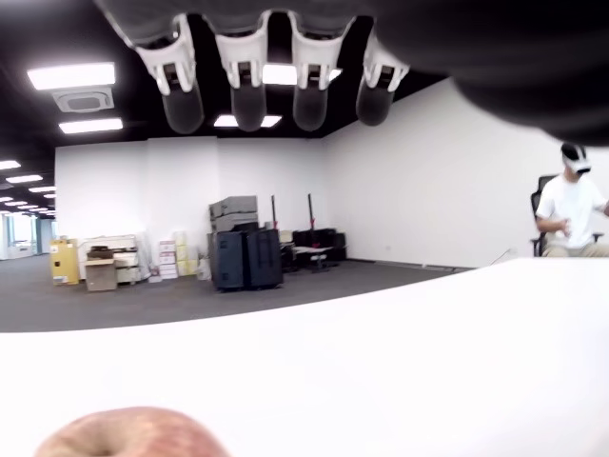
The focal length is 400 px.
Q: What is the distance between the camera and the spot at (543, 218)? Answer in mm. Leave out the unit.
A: 2571
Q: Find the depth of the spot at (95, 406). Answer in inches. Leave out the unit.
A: 11.4
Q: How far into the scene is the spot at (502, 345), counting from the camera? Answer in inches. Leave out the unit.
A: 15.2
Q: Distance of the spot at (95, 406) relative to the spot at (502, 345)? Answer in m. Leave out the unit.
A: 0.420
